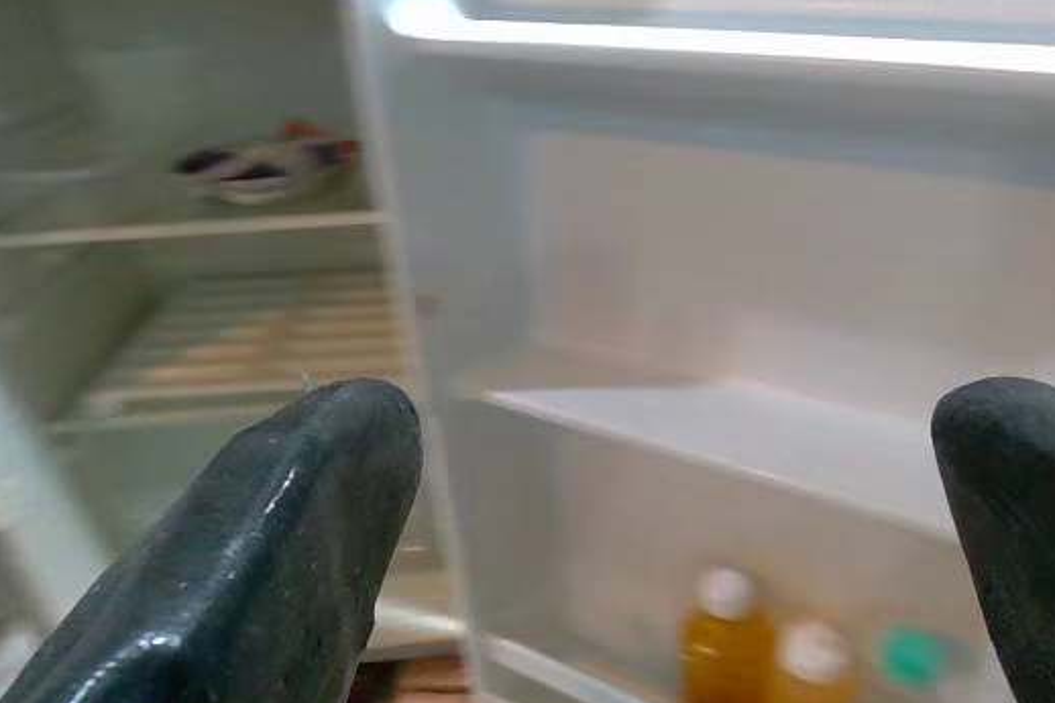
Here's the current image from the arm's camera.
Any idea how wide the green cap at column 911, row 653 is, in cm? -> 4 cm.
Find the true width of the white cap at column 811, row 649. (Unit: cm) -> 4 cm.
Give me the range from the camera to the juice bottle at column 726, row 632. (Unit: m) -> 0.53 m.
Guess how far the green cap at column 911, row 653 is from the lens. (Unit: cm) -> 47 cm.
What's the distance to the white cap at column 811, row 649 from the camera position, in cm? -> 51 cm.
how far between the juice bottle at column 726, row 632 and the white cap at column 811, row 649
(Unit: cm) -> 5 cm.
